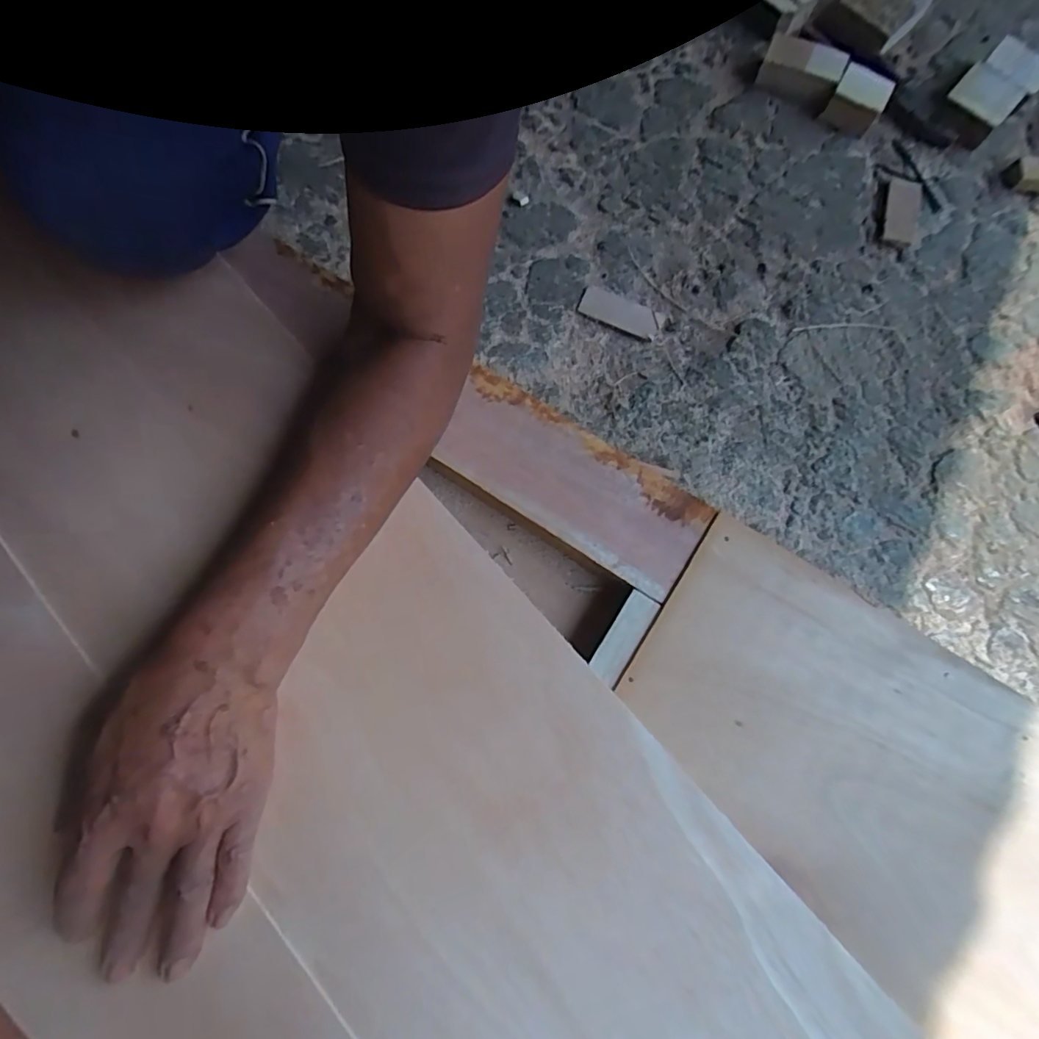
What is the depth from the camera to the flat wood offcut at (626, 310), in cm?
53.1
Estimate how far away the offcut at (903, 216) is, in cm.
56.8
